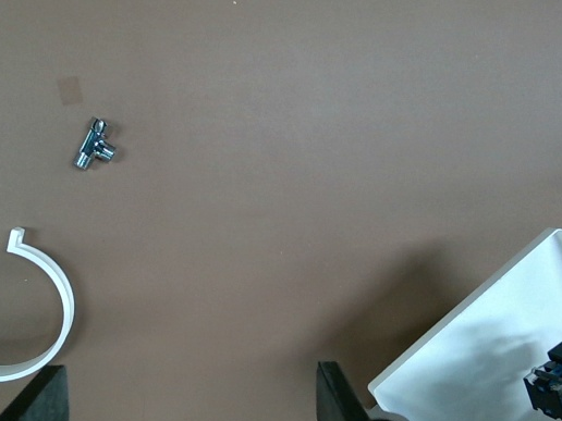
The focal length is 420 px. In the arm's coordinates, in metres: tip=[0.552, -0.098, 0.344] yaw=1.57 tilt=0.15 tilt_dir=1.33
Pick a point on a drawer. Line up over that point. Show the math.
Drawer: pixel (479, 372)
Going straight down, the gripper lands at: (170, 230)
Offset right in the picture ≈ 0.306 m
Offset up in the picture ≈ -0.140 m
Picture right, in the arm's axes = (cos(yaw), sin(yaw)) = (cos(1.57), sin(1.57)) = (0.001, 1.000)
Picture up, in the arm's axes = (-sin(yaw), cos(yaw)) = (-1.000, 0.001)
Move = offset right × picture right + offset up × picture up = 0.306 × (0.001, 1.000) + (-0.140) × (-1.000, 0.001) = (0.140, 0.306) m
Target = tip + move = (0.552, -0.098) + (0.140, 0.306) = (0.692, 0.208) m
Distance to move = √(0.140² + 0.306²) = 0.337 m
Lined up already (within 0.02 m)? 0.337 ≥ 0.02, so no
